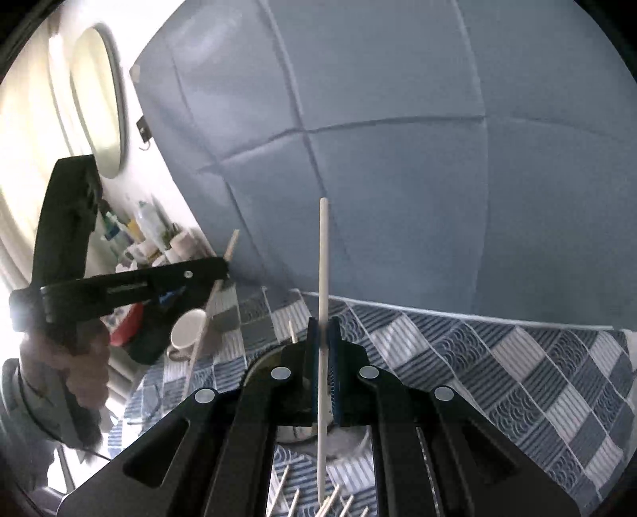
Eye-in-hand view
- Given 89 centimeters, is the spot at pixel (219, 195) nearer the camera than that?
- Yes
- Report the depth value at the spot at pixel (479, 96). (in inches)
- It's roughly 6.0 inches from the lens.
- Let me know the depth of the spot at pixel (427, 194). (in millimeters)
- It's about 253 millimeters away.
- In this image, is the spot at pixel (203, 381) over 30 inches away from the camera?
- No
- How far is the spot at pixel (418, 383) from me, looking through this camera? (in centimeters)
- The spot at pixel (418, 383) sits about 30.5 centimeters away.
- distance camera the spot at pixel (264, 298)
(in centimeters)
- 54.3 centimeters.
